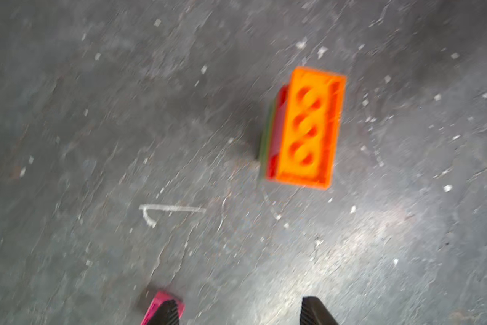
Moving straight along its axis, the tool tip reaches the level of the thin hooked white scratch seen at (145,207) after 16 centimeters.
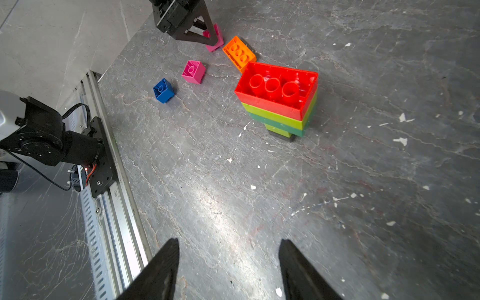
Moving straight along its axis, the tool tip reaches the level of the pink square plastic brick seen at (194,71) after 27 centimeters.
